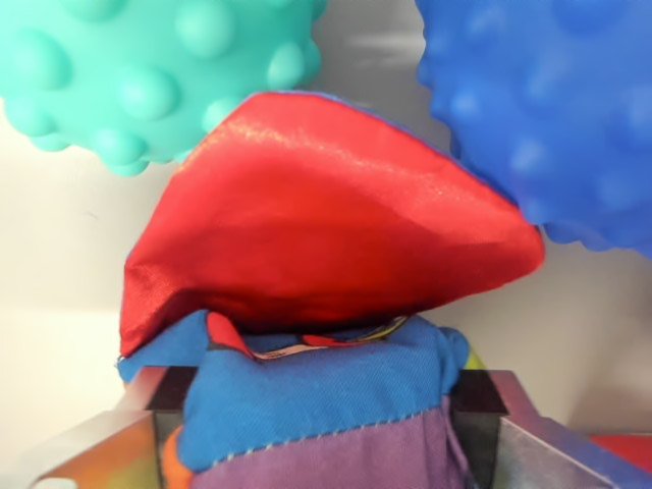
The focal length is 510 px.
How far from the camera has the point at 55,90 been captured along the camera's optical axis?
7.8cm

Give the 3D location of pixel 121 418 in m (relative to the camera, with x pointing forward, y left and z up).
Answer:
(0.089, 0.036, -0.029)

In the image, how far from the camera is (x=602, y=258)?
0.473 ft

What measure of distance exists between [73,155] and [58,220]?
0.063 feet

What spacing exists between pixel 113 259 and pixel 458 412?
0.104 meters

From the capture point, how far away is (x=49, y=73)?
0.075 m

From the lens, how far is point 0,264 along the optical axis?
0.486 ft

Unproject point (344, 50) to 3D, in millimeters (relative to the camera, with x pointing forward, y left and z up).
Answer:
(130, -3, 49)

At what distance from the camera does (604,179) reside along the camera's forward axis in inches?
2.81

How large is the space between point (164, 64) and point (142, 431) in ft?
0.197

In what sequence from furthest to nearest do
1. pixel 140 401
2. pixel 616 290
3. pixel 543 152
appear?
pixel 616 290 → pixel 140 401 → pixel 543 152

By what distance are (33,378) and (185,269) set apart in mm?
89

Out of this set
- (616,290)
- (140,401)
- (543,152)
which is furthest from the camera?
(616,290)

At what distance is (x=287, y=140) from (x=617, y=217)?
5.0cm

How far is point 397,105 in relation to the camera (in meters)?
0.134

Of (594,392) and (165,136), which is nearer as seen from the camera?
(165,136)

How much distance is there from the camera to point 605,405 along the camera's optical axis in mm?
158

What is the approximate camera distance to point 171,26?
7.4cm

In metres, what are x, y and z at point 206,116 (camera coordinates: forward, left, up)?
(0.086, 0.021, 0.022)

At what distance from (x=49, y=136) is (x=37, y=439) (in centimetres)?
12.0

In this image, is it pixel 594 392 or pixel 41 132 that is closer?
pixel 41 132

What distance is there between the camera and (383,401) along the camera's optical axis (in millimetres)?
86
